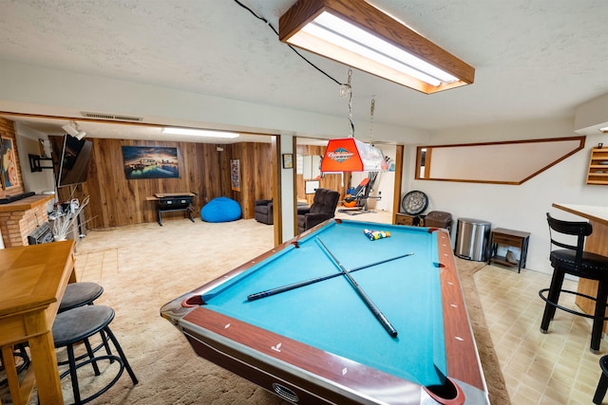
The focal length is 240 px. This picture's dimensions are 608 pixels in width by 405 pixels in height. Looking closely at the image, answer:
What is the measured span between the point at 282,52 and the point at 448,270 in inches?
73.4

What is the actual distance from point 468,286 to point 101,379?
391 centimetres

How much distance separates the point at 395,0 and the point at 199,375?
2.58m

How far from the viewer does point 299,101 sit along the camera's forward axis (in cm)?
275

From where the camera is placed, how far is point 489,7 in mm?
1053

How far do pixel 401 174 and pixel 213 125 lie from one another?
4.06 m

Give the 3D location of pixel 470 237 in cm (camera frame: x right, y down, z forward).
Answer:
(279, 59, 404)

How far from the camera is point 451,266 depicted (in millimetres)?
1790

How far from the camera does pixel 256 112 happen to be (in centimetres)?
288

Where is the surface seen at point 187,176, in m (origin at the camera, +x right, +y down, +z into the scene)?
(-3.37, -0.74, 7.00)

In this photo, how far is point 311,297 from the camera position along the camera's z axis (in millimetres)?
1431

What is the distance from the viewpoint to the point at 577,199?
336cm

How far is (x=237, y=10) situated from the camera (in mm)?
1116

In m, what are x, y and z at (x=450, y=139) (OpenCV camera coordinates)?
(2.82, -1.21, 4.65)

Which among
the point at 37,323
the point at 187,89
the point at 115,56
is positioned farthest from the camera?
the point at 187,89

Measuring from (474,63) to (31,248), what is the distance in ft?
11.2

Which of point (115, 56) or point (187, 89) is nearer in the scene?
point (115, 56)

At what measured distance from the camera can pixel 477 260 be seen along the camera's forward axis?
13.1 feet

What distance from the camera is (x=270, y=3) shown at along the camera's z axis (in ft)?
3.46

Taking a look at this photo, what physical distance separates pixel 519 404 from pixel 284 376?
1.81 metres

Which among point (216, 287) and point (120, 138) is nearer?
point (216, 287)

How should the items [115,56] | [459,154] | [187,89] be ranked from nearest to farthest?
1. [115,56]
2. [187,89]
3. [459,154]

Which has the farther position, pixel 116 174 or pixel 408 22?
pixel 116 174
